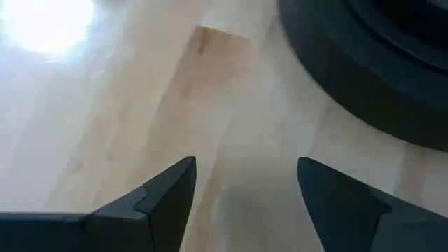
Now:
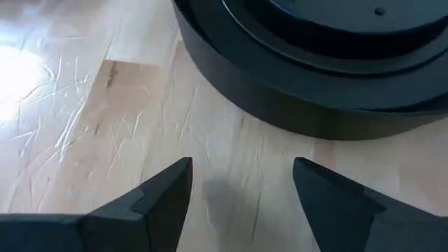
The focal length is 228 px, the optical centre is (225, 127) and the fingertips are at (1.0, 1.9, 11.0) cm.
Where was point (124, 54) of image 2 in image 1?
[217, 22]
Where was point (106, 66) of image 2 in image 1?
[198, 32]
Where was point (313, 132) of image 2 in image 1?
[414, 138]
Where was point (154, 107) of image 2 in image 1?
[240, 83]
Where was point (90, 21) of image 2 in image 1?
out of view
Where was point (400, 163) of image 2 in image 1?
out of view
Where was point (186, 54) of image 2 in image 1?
[279, 30]
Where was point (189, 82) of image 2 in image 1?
[278, 61]
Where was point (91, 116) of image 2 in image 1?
[181, 81]
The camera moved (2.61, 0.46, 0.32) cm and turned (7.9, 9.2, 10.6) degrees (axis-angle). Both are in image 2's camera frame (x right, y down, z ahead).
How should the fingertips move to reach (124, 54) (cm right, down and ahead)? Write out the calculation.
In image 1: (217, 22)
Lens distortion: small
Without the rotation = (217, 22) rotated by (-7.9, -9.2, -10.6) degrees = (165, 62)
Disparity in x = 165 - 124 = 41 px
Pixels from centre = 165 - 225 = -60 px
Depth = (focal length · move right - pixels from centre · move ahead) / disparity = (228 · 2.61 - (-60) · 0.32) / 41 = (595.08 - (-19.2)) / 41 = 614.28 / 41 = 15.0 cm
Right of the camera = (x - centre x) · depth / focal length = (124 - 225) · 15.0 / 228 = -6.6 cm
Down from the camera = (y - centre y) · depth / focal length = (54 - 127) · 15.0 / 228 = -4.8 cm
Offset = (right, down, depth) - fingertips = (-6.6, -4.8, 15.0) - (1.0, 1.9, 11.0) = (-7.6, -6.7, 4.0) cm
Between the fingers? no
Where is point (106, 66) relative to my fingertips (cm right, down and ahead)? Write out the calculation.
In image 1: (198, 32)
Lens distortion: small
Without the rotation = (198, 32) rotated by (-7.9, -9.2, -10.6) degrees = (148, 74)
Disparity in x = 148 - 106 = 42 px
Pixels from centre = 148 - 225 = -77 px
Depth = (focal length · move right - pixels from centre · move ahead) / disparity = (228 · 2.61 - (-77) · 0.32) / 42 = (595.08 - (-24.64)) / 42 = 619.72 / 42 = 14.8 cm
Right of the camera ≈ -7.9 cm
Down from the camera ≈ -4.0 cm
Offset = (right, down, depth) - fingertips = (-7.9, -4.0, 14.8) - (1.0, 1.9, 11.0) = (-8.9, -5.9, 3.8) cm
Between the fingers? no
